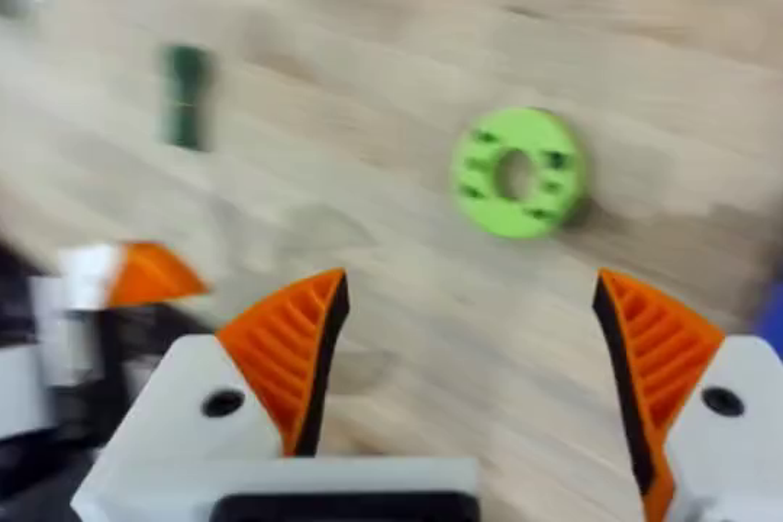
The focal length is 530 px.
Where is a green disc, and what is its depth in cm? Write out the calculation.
Location: (521, 129)
Endpoints: (454, 172), (583, 172)
Apparent size = 583 - 454 = 129 px
Actual size ≈ 9.1 cm
Depth = focal length * actual size / apparent size = 530 * 9.1 / 129 = 37.4 cm
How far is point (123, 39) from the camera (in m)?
0.557
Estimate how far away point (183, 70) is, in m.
0.500
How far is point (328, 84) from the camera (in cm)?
44.0
